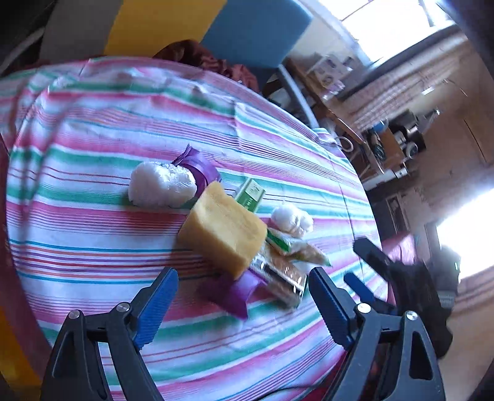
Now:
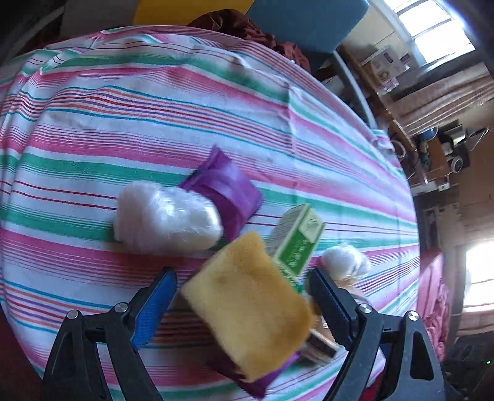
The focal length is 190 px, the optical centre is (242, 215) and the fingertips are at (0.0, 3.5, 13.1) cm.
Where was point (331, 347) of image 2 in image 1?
[296, 287]
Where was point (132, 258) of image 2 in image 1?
[139, 214]
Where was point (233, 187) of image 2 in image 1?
[202, 165]
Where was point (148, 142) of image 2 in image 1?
[144, 144]
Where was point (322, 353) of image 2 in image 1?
[288, 288]
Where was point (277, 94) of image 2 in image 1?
[226, 110]
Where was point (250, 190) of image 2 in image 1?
[212, 168]
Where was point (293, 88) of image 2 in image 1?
[238, 104]
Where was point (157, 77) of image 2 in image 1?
[144, 102]
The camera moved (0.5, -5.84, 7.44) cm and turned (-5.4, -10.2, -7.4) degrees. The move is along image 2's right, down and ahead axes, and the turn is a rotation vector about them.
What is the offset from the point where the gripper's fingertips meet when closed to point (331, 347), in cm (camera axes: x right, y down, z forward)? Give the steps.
Match in image 1: (296, 287)
Lens distortion: too large to triangulate
Depth ~ 14.9 cm
Right of the camera ~ 9.4 cm
Down from the camera ~ 14.0 cm
From the fingertips = (right, down, depth) - fingertips = (9.4, 14.0, 14.9) - (0.0, 3.5, 13.1) = (9.4, 10.5, 1.8) cm
Would closing now pinch that exact spot? no
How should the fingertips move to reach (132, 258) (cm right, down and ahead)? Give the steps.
Match in image 1: (139, 214)
Lens distortion: too large to triangulate
Depth ~ 11.2 cm
Right of the camera ~ -7.6 cm
Down from the camera ~ 3.0 cm
From the fingertips = (right, down, depth) - fingertips = (-7.6, 3.0, 11.2) - (0.0, 3.5, 13.1) = (-7.6, -0.5, -1.9) cm
Would closing now pinch that exact spot? no
